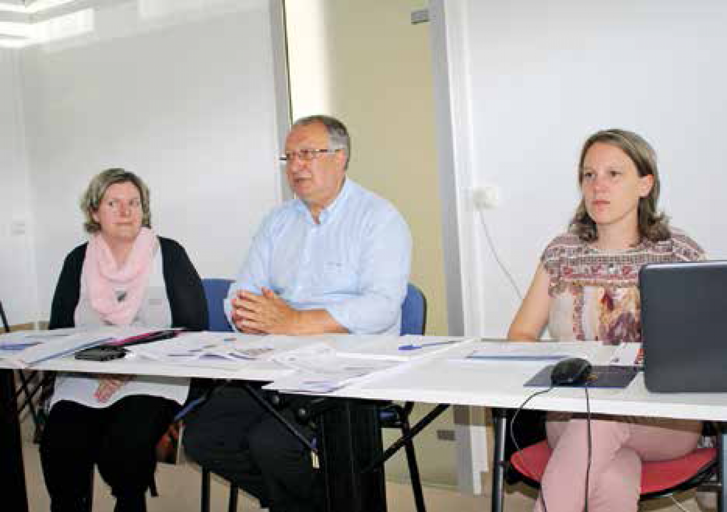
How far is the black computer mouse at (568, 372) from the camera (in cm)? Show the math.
Edge pixels: (551, 372), (591, 372)
Physical span ~ 7.7 cm
Apparent span = 591 - 551 = 40 px
Focal length ~ 850 px
Distance from the camera = focal length * physical span / apparent span = 850 * 7.7 / 40 = 163.6 cm
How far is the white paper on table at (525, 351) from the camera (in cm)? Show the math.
Edge pixels: (466, 350), (601, 353)
Physical span ~ 31.5 cm
Apparent span = sqrt((601 - 466)**2 + (353 - 350)**2) = 135 px
Distance from the camera = focal length * physical span / apparent span = 850 * 31.5 / 135 = 198.3 cm
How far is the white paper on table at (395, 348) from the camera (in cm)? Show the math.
Edge pixels: (341, 345), (463, 345)
Physical span ~ 31.1 cm
Apparent span = 463 - 341 = 122 px
Distance from the camera = focal length * physical span / apparent span = 850 * 31.1 / 122 = 216.7 cm
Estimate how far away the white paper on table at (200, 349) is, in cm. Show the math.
Edge pixels: (128, 349), (274, 349)
Physical span ~ 38.7 cm
Apparent span = 274 - 128 = 146 px
Distance from the camera = focal length * physical span / apparent span = 850 * 38.7 / 146 = 225.3 cm
